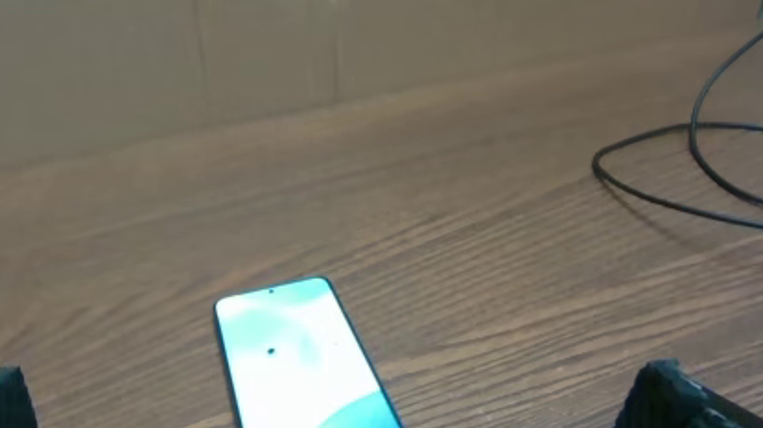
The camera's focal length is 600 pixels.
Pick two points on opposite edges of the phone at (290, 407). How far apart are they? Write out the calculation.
Real span ≈ 7.4 cm
Edges: (238, 419), (382, 388)
Span in pixels = √((382 − 238)² + (419 − 388)²) = 147 px
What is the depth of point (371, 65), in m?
0.68
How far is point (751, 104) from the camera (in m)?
0.60
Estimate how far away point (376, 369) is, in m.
0.33
